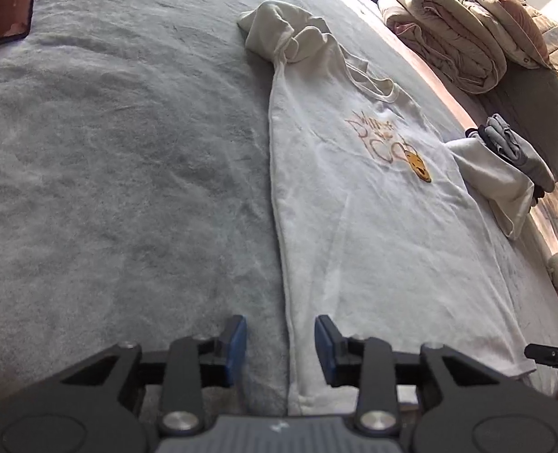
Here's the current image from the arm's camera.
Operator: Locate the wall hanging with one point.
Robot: Not in this picture.
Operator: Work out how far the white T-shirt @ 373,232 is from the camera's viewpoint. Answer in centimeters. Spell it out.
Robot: Twenty-seven centimetres.
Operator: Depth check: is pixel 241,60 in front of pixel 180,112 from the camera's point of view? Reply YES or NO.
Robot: NO.
